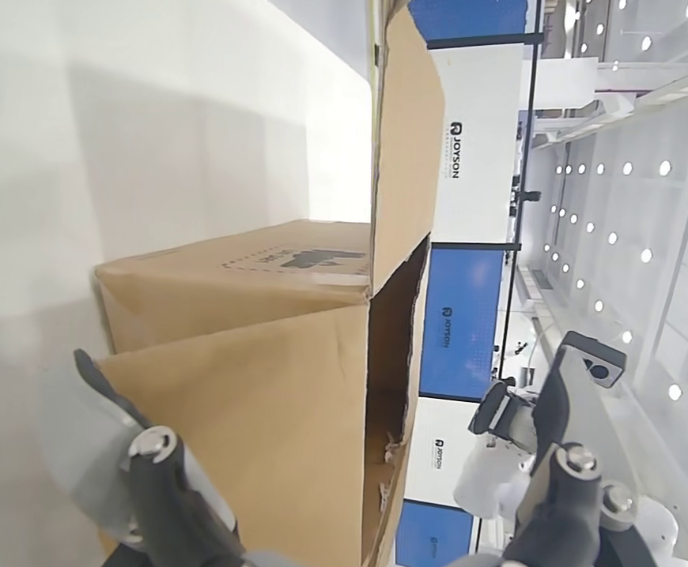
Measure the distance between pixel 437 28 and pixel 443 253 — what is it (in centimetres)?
156.1

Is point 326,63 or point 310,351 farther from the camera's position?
point 326,63

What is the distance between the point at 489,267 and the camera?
308.1cm

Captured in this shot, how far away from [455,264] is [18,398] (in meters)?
3.183

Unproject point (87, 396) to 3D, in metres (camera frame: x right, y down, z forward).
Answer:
(-0.058, 0.025, 0.086)

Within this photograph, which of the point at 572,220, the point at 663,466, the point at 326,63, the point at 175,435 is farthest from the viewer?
the point at 572,220

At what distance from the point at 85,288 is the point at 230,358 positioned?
116 millimetres

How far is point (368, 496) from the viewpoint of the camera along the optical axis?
1.095ft

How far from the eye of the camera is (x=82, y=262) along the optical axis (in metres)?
0.206

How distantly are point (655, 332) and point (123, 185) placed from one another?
6828mm

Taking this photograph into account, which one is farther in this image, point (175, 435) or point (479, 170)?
point (479, 170)

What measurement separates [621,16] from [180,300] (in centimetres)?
840.7

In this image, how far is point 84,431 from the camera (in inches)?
3.25

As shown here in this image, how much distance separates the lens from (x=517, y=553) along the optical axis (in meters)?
0.060

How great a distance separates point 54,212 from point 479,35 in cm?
314.6

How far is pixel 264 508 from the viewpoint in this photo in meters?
0.156

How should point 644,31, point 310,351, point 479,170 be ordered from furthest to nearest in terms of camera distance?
point 644,31 → point 479,170 → point 310,351

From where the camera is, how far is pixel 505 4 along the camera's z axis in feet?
8.399

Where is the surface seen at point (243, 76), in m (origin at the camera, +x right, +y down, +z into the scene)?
(-0.086, -0.177, 0.354)

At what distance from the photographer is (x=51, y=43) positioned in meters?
0.189

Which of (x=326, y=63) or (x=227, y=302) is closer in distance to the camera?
(x=227, y=302)

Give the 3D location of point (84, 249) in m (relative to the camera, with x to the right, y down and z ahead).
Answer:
(-0.135, -0.018, 0.207)

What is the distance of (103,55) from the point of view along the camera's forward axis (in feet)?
0.718
